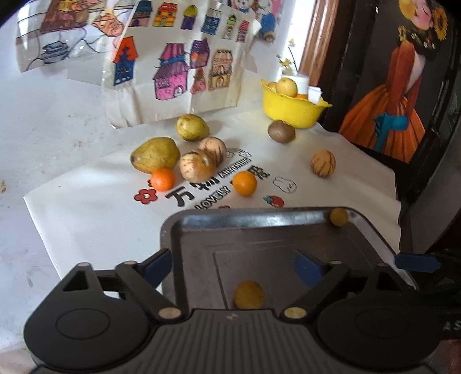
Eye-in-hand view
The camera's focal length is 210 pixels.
Please work out how wide the round brown fruit seen at (197, 167) is. Answer: 5.1 cm
What distance is the round brown fruit seen at (197, 167) from the camera at? Answer: 28.0 cm
